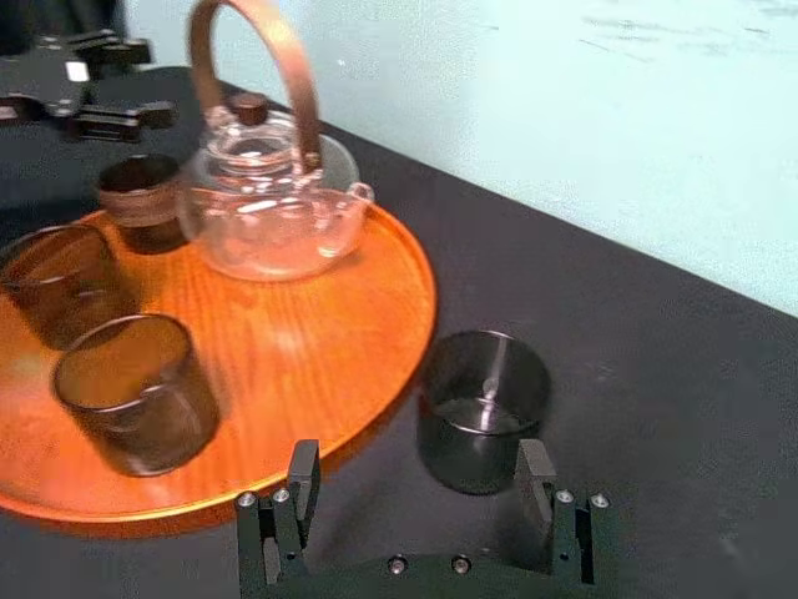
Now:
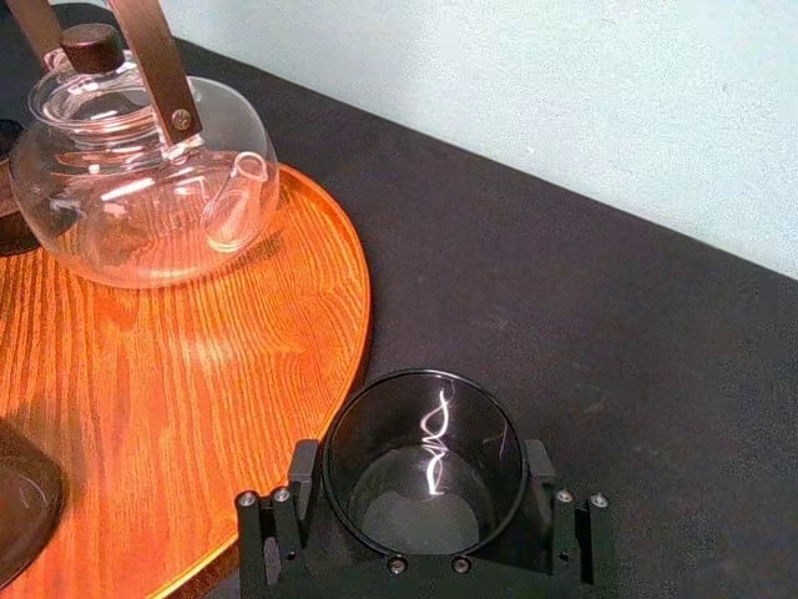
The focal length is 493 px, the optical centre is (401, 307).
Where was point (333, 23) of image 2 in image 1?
[400, 94]
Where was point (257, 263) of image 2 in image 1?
[344, 269]
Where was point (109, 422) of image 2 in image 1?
[243, 370]
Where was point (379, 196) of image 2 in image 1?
[434, 226]
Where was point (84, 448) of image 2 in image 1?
[227, 385]
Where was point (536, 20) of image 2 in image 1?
[562, 102]
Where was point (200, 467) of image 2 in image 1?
[312, 401]
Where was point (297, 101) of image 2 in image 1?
[364, 152]
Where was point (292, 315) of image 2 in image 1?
[373, 306]
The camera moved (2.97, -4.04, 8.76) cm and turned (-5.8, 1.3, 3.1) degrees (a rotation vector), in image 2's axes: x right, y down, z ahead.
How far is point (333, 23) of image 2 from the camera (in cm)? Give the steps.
In image 1: (400, 94)
Lens distortion: small
Corrected for the turn = (400, 94) rotated by (5.8, -1.3, -3.1) degrees = (375, 32)
Parallax in x = 375 − 333 = 42 px
Pixels from centre = 375 − 401 = -26 px
Depth = (focal length × move right − pixels from centre × move ahead) ÷ parallax = (493 × 2.97 − (-26) × 8.76) ÷ 42 = (1464.21 − (-227.76)) ÷ 42 = 1691.97 ÷ 42 = 40.3 cm
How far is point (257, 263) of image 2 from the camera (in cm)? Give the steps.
In image 1: (344, 269)
Lens distortion: small
Corrected for the turn = (344, 269) rotated by (5.8, -1.3, -3.1) degrees = (328, 222)
Parallax in x = 328 − 257 = 71 px
Pixels from centre = 328 − 401 = -73 px
Depth = (focal length × move right − pixels from centre × move ahead) ÷ parallax = (493 × 2.97 − (-73) × 8.76) ÷ 71 = (1464.21 − (-639.48)) ÷ 71 = 2103.69 ÷ 71 = 29.6 cm
